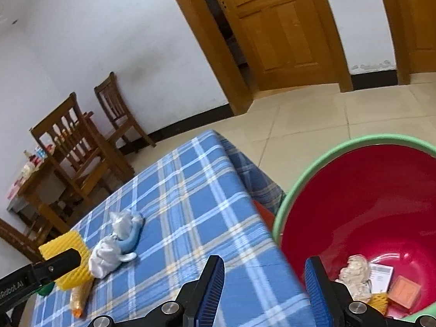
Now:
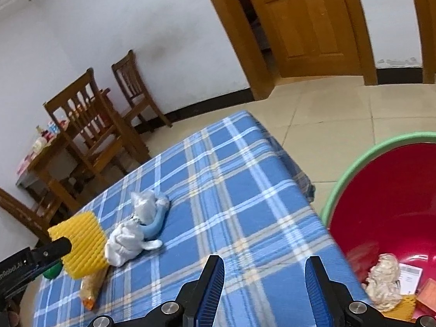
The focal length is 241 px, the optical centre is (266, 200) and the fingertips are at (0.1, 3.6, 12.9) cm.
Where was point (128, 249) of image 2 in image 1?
[108, 262]
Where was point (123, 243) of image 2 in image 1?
[103, 256]
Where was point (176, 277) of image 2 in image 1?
[146, 284]
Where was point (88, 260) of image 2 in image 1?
[75, 273]
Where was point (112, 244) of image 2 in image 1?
[94, 258]
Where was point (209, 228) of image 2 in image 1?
[174, 239]
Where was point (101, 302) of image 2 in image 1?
[88, 311]
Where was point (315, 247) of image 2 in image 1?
[257, 251]
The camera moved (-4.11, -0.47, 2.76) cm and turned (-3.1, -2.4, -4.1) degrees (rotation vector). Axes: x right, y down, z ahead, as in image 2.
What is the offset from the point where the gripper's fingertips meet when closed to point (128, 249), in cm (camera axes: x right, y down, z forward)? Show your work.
Match in image 1: (108, 262)
Lens distortion: too large to triangulate
Depth by eye ≈ 24.5 cm
Right of the camera ≈ -16.3 cm
Down from the camera ≈ 5.8 cm
From the fingertips = (right, down, depth) − fingertips = (-16.3, 5.8, 24.5) − (0.1, 3.6, 12.9) = (-16.4, 2.2, 11.6) cm
Between the fingers? no
